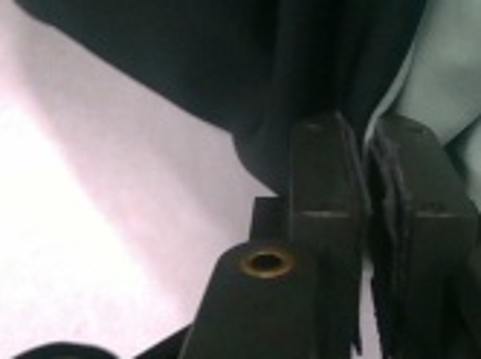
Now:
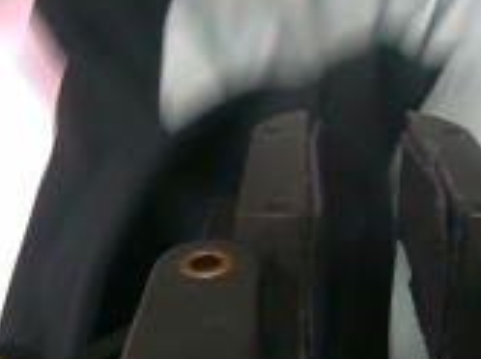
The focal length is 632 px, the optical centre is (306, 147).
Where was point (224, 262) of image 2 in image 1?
on the gripper
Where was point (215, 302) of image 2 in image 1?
on the gripper
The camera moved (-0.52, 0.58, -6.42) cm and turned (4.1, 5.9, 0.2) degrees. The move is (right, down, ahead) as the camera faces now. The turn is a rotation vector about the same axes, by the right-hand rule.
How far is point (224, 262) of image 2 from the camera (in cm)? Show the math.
Match in image 1: it moves with the camera, so can't triangulate
Depth ≈ 7.2 cm
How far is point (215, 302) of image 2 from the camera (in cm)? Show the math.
Match in image 1: it moves with the camera, so can't triangulate
Depth ≈ 6.5 cm
